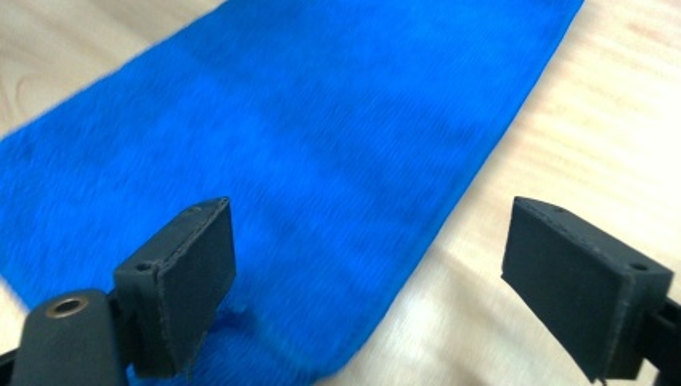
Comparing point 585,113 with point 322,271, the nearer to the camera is point 322,271.
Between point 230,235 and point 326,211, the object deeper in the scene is point 326,211.
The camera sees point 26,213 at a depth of 5 inches.
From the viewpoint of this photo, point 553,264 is 3 inches away.
